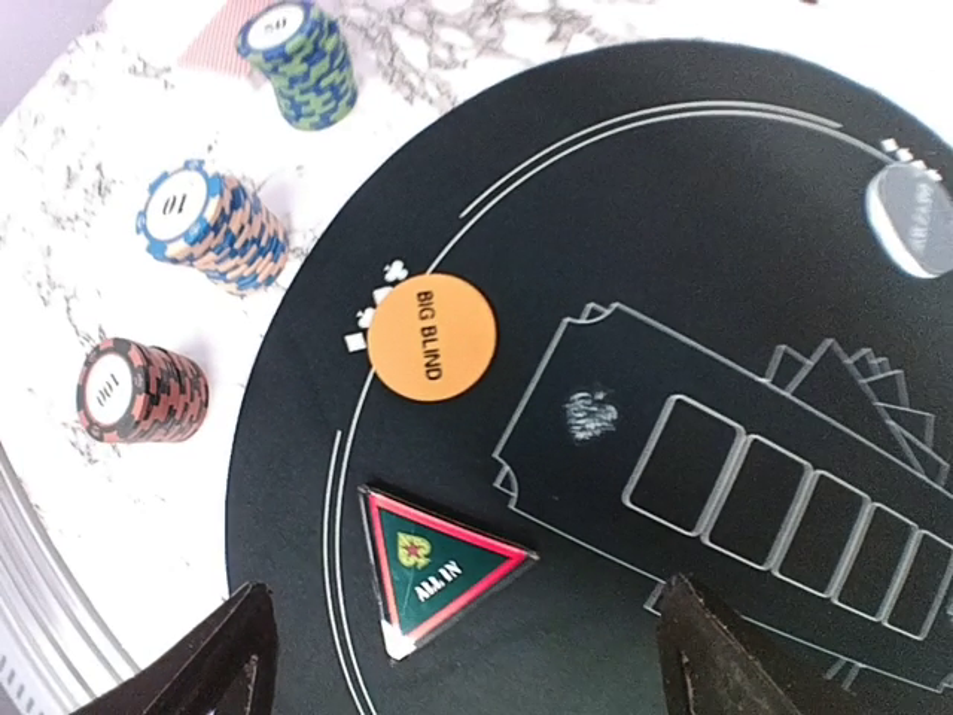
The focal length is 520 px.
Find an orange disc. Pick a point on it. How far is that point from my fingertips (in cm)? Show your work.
Where the fingertips would meet: pixel (470, 614), depth ~ 9.4 cm
Orange disc: pixel (432, 335), depth ~ 19.5 cm
Ahead = object depth - fingertip depth = 19.5 - 9.4 = 10.1 cm
Right of the fingertips ~ -1.3 cm
Down from the fingertips ~ -5.9 cm
Total distance = sqrt(ahead**2 + right**2 + down**2) = sqrt(10.1**2 + (-1.3)**2 + (-5.9)**2) = 11.8 cm
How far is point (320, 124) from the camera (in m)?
0.22
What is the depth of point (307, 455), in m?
0.19
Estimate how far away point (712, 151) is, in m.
0.20
